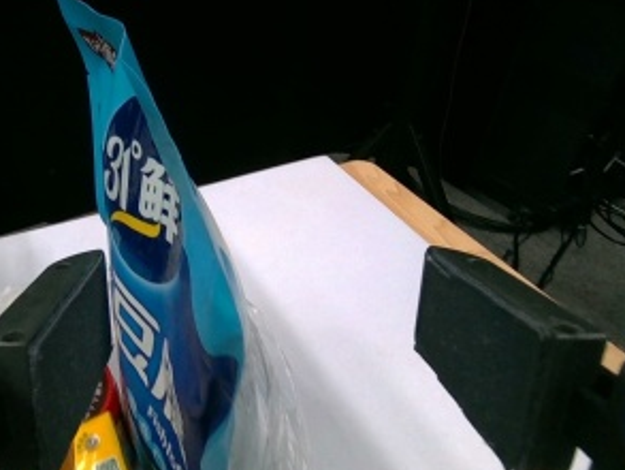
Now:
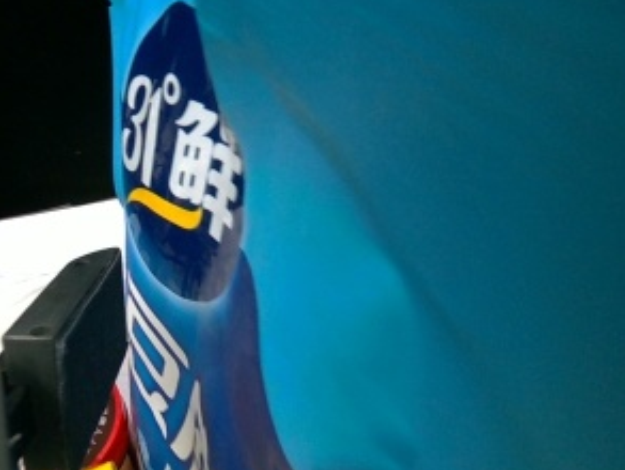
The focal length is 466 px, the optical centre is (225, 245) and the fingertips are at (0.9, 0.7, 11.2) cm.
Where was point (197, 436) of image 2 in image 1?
[167, 377]
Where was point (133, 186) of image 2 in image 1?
[114, 210]
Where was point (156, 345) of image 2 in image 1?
[137, 319]
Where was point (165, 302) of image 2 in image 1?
[141, 288]
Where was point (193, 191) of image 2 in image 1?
[154, 212]
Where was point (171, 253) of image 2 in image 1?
[142, 253]
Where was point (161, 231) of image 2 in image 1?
[135, 240]
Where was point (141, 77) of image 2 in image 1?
[116, 138]
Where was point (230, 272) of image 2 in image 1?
[178, 263]
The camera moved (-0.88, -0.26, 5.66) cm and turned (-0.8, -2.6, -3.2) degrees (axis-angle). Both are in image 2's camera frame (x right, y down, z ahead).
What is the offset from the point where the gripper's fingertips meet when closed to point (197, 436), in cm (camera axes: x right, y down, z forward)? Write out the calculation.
In image 1: (167, 377)
Lens distortion: small
Without the rotation = (167, 377) rotated by (0.8, 2.6, 3.2) degrees = (182, 367)
Shift in y = 367 − 436 = -69 px
Pixels from centre = 367 − 245 = 122 px
Depth = (focal length × move down − pixels from centre × move ahead) ÷ shift = (466 × (-0.26) − 122 × 5.66) ÷ (-69) = (-121.16 − 690.52) ÷ (-69) = -811.68 ÷ (-69) = 11.8 cm
Right of the camera = (x − centre x) × depth ÷ focal length = (197 − 225) × 11.8 ÷ 466 = -0.7 cm
Down from the camera = (y − centre y) × depth ÷ focal length = (436 − 245) × 11.8 ÷ 466 = 4.8 cm
From the fingertips = (right, down, depth) − fingertips = (-0.7, 4.8, 11.8) − (0.9, 0.7, 11.2) = (-1.6, 4.1, 0.6) cm
Is that point where the fingertips would close? no
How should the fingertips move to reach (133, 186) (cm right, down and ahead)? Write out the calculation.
In image 1: (114, 210)
Lens distortion: small
Without the rotation = (114, 210) rotated by (0.8, 2.6, 3.2) degrees = (138, 198)
Shift in y = 198 − 186 = 12 px
Pixels from centre = 198 − 245 = -47 px
Depth = (focal length × move down − pixels from centre × move ahead) ÷ shift = (466 × (-0.26) − (-47) × 5.66) ÷ 12 = (-121.16 − (-266.02)) ÷ 12 = 144.86 ÷ 12 = 12.1 cm
Right of the camera = (x − centre x) × depth ÷ focal length = (133 − 225) × 12.1 ÷ 466 = -2.4 cm
Down from the camera = (y − centre y) × depth ÷ focal length = (186 − 245) × 12.1 ÷ 466 = -1.5 cm
From the fingertips = (right, down, depth) − fingertips = (-2.4, -1.5, 12.1) − (0.9, 0.7, 11.2) = (-3.3, -2.2, 0.9) cm
Is that point where the fingertips would close? no
